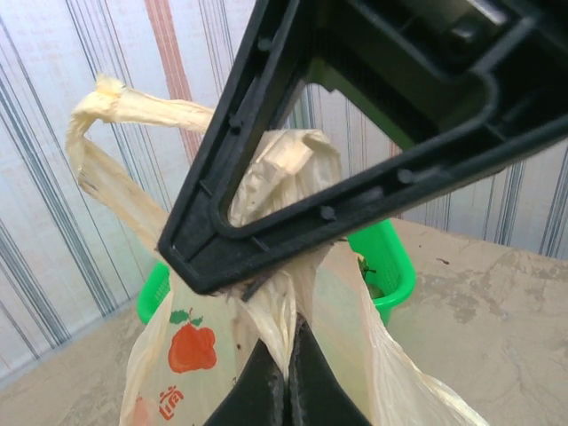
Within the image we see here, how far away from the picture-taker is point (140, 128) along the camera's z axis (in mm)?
607

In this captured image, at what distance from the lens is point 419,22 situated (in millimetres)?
69

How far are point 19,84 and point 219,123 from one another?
553 mm

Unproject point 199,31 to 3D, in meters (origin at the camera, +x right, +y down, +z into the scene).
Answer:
(-0.153, -0.337, 0.646)

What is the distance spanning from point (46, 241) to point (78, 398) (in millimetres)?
237

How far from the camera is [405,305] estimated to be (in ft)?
1.72

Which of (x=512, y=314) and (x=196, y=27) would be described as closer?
(x=512, y=314)

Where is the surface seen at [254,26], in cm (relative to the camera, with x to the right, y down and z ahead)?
(-0.5, -3.8, 7.1)

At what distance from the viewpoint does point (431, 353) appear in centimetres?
44.4

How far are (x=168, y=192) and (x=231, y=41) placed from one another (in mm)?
332

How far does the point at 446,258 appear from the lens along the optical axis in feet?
1.98

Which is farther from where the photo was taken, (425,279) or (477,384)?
(425,279)

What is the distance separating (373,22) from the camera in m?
0.07

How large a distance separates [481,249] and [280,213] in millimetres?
655

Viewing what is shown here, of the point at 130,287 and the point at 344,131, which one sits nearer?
the point at 130,287

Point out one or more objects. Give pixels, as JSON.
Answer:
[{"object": "twisted handle strand", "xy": [277, 311]}]

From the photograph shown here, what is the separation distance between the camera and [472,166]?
0.206ft

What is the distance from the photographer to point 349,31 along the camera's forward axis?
7.7 centimetres
